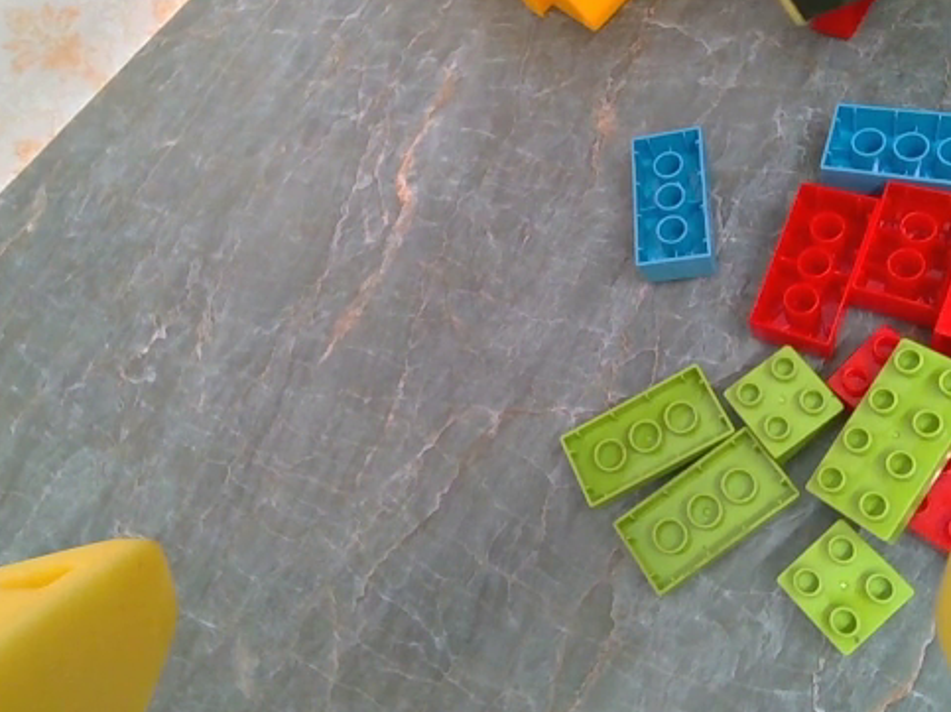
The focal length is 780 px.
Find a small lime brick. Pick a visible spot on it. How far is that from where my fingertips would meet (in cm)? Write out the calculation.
Where the fingertips would meet: pixel (553, 577), depth ~ 9.4 cm
Small lime brick: pixel (839, 583), depth ~ 25.8 cm
Forward = object depth - fingertip depth = 25.8 - 9.4 = 16.4 cm
Right of the fingertips ~ 9.8 cm
Down from the fingertips ~ 6.3 cm
Total distance = sqrt(forward**2 + right**2 + down**2) = sqrt(16.4**2 + 9.8**2 + 6.3**2) = 20.1 cm
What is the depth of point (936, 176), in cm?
30.5
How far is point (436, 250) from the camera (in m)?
0.393
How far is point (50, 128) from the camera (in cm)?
55.4
